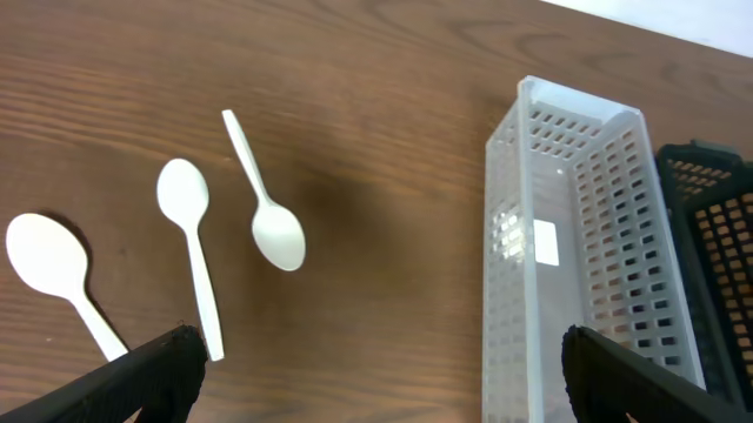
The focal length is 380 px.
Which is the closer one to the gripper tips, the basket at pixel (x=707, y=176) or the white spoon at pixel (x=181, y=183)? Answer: white spoon
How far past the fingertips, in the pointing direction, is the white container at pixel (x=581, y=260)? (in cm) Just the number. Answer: 24.7
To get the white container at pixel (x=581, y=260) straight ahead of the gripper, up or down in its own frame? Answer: down
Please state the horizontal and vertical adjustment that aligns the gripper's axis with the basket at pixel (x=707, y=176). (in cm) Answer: 33.4 to the right, 6.5 down
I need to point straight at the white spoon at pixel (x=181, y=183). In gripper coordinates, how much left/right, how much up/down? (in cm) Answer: 16.2 to the left, 4.5 down
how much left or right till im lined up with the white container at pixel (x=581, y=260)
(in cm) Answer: 20.0 to the right
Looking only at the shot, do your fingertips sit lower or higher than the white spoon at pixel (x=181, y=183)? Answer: lower
